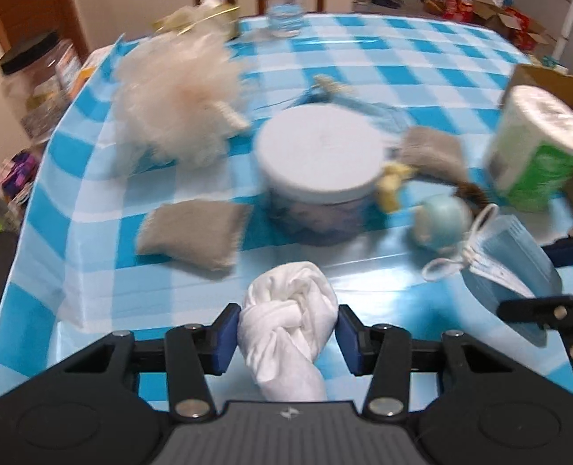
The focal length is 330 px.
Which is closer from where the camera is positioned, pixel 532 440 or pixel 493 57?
pixel 532 440

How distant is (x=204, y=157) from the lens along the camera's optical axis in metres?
0.297

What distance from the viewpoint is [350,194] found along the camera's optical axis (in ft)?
0.708

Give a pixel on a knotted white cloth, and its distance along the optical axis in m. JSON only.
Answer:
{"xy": [288, 325], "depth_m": 0.134}

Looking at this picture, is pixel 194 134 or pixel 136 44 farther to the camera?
pixel 136 44

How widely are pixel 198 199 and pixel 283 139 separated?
4.21 inches

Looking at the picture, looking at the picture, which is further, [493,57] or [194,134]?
[493,57]

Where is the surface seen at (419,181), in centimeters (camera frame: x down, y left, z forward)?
(-5.1, -13.3, 30.8)

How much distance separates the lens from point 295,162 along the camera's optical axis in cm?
22.5

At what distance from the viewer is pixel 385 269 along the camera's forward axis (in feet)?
0.841

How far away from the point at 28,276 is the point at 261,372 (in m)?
0.186

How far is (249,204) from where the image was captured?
278mm

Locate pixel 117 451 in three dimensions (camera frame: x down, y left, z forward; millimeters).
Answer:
(38, 30, 42)

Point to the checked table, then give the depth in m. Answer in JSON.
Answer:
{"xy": [381, 47], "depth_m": 0.478}

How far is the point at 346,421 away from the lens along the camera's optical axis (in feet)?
0.179

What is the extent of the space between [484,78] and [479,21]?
2.988 metres

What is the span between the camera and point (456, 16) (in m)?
2.389

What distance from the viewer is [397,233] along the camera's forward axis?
10.85 inches

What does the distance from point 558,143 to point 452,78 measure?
27.8 centimetres
